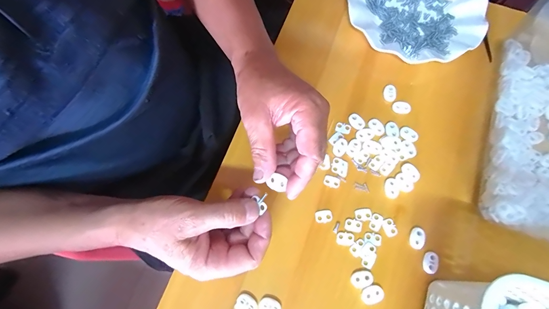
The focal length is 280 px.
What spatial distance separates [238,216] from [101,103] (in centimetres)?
17.7

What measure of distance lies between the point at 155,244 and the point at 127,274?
2.964 feet

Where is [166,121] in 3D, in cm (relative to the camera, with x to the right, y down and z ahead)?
(-14.6, -4.5, 37.8)

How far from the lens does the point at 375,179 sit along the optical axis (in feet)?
1.087

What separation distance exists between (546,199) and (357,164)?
20.1cm

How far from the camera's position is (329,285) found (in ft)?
0.978

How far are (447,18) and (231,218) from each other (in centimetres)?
40.1

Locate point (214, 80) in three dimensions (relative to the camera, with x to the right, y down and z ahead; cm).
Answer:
(-8.9, -11.1, 41.8)

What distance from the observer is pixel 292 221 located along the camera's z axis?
32.0cm

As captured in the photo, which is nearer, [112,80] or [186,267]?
[186,267]

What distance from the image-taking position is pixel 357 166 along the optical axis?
33.6 centimetres

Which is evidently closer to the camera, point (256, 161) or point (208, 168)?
point (256, 161)

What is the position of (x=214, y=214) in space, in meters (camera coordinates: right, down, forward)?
(-0.050, 0.050, 0.234)

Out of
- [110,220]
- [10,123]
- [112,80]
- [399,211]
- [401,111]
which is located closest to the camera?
[10,123]

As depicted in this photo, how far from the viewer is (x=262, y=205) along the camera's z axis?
0.849 ft

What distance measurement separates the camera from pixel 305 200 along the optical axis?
0.327m

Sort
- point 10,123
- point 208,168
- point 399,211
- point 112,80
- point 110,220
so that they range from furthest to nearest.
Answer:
point 208,168 → point 399,211 → point 112,80 → point 110,220 → point 10,123

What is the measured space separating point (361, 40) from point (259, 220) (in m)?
0.298

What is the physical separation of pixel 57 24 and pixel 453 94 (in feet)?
1.407

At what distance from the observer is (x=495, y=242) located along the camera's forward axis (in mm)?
313

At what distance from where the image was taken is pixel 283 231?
31.6 centimetres

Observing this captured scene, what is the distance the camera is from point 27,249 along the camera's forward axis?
0.833 ft

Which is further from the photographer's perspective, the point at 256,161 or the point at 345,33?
the point at 345,33
